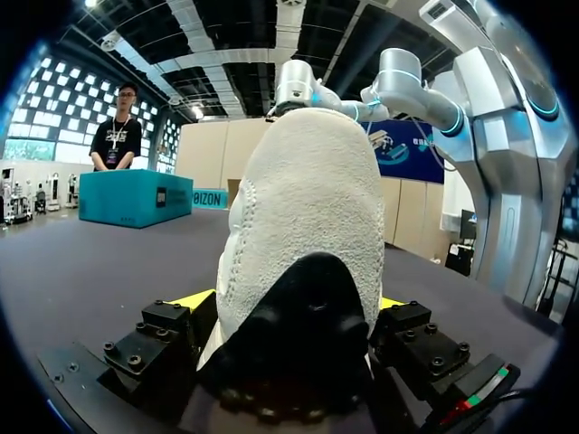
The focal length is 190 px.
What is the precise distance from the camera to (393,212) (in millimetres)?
2240

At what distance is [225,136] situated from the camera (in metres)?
2.307

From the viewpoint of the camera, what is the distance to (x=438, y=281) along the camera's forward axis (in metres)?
0.210

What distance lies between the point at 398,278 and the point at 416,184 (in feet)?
8.343

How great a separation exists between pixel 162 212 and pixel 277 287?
541mm

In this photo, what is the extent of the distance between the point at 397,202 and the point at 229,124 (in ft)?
8.163

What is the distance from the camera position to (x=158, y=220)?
0.441 meters

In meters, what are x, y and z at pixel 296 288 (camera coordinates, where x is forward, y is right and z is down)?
(0.049, 0.002, 0.018)

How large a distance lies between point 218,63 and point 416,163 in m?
5.096

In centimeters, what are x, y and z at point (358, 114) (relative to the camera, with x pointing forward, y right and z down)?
(63.0, 27.8, -42.1)

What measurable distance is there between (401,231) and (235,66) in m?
5.704

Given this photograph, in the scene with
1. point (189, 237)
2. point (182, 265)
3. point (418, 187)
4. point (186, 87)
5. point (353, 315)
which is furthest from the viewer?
point (186, 87)

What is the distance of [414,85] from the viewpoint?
30.8 cm

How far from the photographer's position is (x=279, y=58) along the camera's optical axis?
3.453m

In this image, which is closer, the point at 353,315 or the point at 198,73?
the point at 353,315

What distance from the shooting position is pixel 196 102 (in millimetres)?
5462

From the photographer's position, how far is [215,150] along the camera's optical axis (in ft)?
7.671

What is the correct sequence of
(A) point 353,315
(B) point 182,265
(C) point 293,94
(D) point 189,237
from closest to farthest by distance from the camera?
(A) point 353,315 < (B) point 182,265 < (D) point 189,237 < (C) point 293,94

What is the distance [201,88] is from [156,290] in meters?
7.110

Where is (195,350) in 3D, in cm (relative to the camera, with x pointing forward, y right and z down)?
(6.4, -4.1, 5.8)

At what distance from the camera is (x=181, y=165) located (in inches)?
93.75

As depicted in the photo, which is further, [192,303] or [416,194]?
[416,194]
